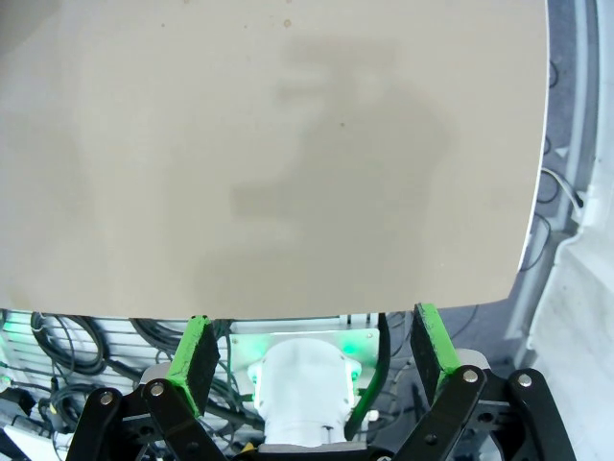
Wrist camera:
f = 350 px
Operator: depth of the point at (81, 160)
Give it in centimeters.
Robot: 26.4 cm
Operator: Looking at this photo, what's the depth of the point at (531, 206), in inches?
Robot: 11.3 in
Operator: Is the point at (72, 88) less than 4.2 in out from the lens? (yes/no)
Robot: No
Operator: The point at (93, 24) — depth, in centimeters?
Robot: 21.0 cm
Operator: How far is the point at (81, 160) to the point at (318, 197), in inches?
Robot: 8.6 in
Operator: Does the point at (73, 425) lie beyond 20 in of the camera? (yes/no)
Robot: Yes
